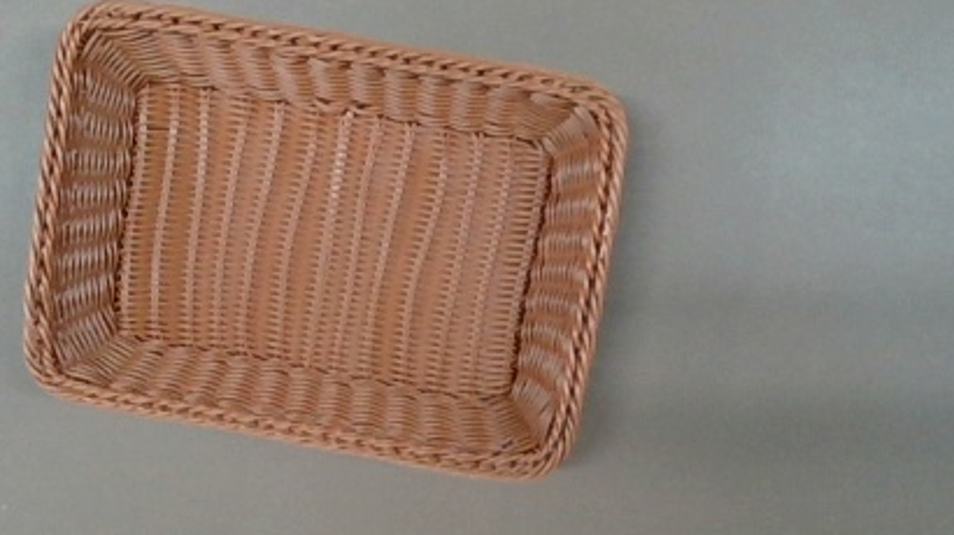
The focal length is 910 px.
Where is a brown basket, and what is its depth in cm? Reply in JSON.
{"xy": [329, 240], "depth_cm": 60.2}
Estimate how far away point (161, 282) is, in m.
0.61
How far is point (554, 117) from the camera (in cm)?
55.7
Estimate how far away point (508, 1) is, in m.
0.58
